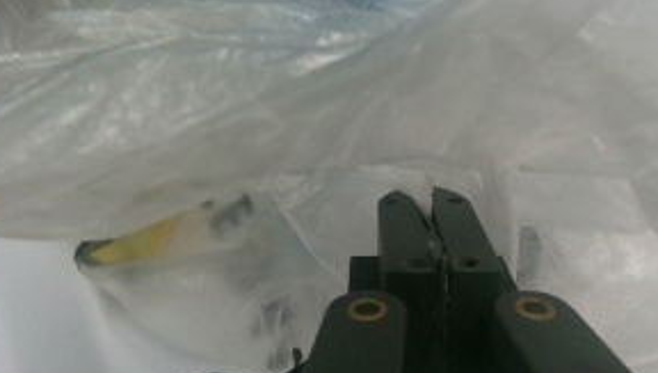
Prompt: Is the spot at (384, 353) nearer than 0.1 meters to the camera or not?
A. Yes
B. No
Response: A

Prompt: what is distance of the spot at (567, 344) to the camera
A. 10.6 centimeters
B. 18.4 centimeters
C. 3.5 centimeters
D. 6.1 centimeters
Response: D

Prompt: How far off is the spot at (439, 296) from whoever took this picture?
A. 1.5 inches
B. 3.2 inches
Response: B

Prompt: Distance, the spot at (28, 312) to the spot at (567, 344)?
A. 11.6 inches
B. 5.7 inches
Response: B

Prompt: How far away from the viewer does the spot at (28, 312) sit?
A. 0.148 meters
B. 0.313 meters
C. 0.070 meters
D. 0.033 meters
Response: A

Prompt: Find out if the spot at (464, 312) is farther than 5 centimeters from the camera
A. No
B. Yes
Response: B

